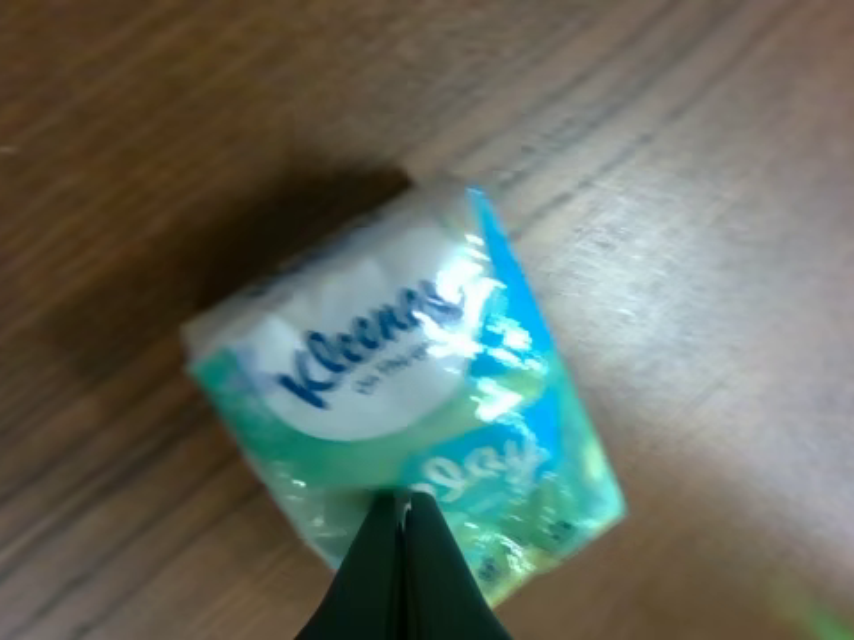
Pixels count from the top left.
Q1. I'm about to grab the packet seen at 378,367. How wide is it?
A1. 5.1 centimetres

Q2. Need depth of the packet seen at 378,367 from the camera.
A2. 8.6 centimetres

